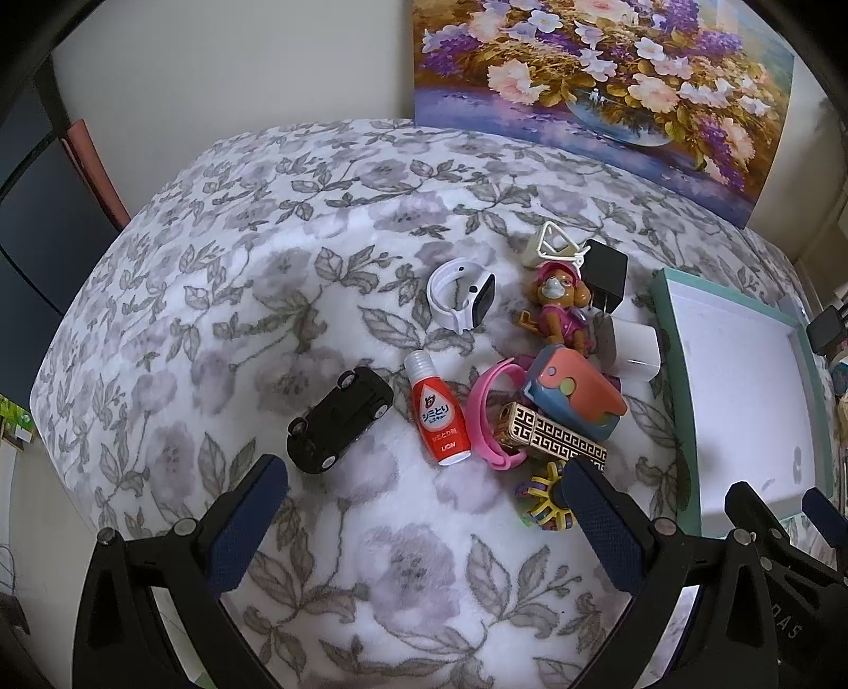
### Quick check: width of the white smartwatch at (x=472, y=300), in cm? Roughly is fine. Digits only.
5

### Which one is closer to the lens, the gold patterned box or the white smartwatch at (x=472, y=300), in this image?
gold patterned box

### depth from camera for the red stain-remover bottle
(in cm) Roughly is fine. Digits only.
19

